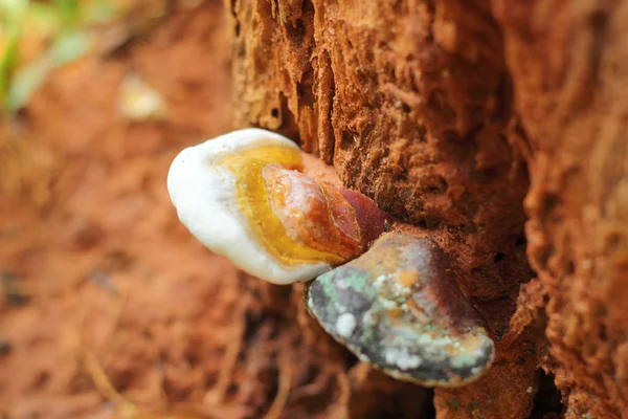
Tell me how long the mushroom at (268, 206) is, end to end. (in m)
0.062 metres
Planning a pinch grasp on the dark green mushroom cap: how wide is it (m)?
0.050 metres
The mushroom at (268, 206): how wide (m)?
0.040 metres
